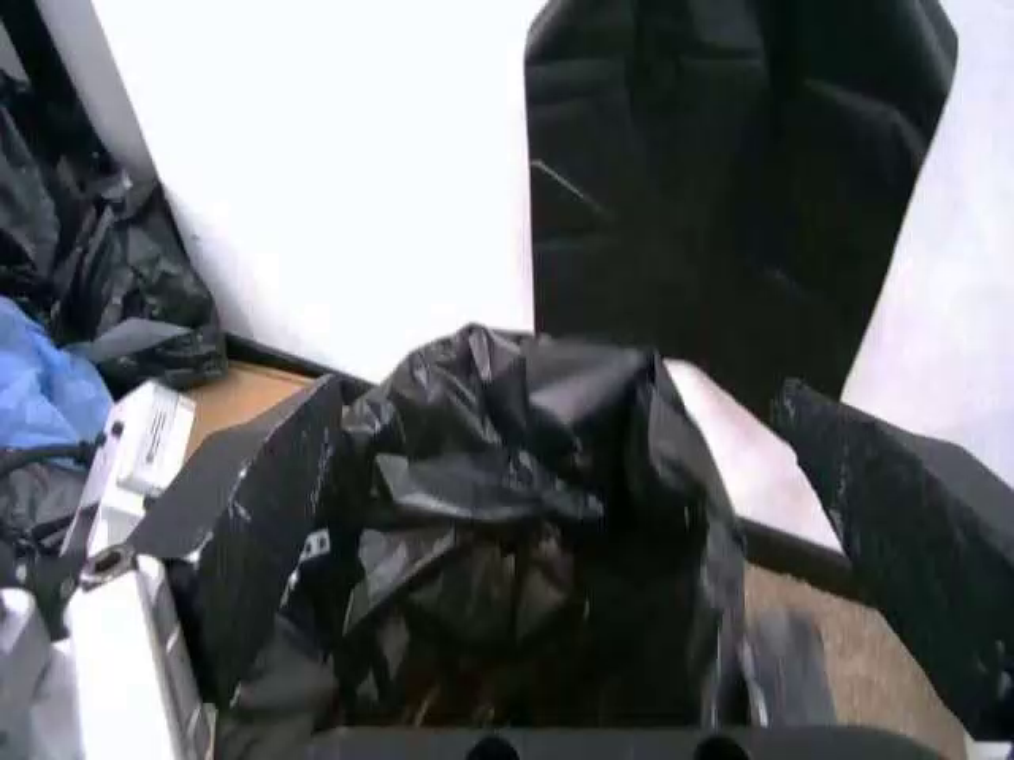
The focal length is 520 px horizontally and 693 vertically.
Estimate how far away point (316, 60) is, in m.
0.563
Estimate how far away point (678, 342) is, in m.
0.474
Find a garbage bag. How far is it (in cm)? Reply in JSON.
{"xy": [726, 149], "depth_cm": 38.1}
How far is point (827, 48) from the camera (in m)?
0.323
